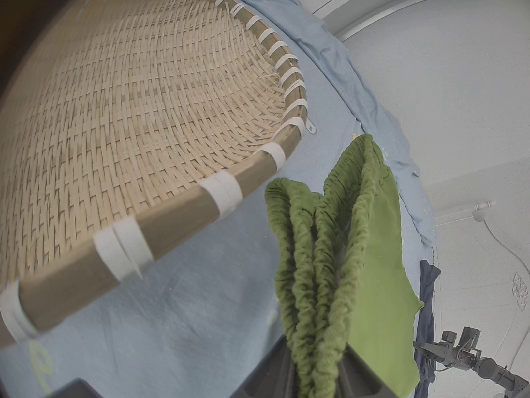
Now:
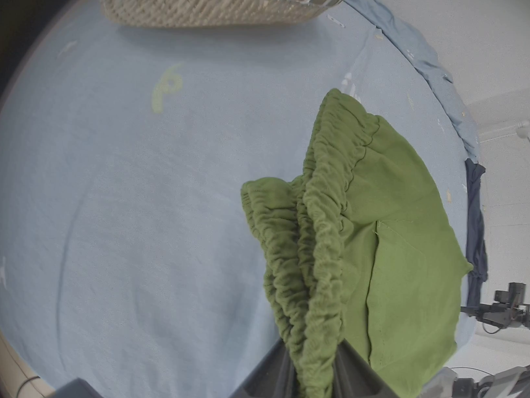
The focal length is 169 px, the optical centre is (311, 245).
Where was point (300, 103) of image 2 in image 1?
[200, 376]
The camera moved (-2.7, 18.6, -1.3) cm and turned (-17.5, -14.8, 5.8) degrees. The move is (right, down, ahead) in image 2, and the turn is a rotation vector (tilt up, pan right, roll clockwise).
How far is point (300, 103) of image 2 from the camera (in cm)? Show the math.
Match in image 1: (200, 376)
Lens distortion: too large to triangulate
Estimated depth ≈ 12.5 cm
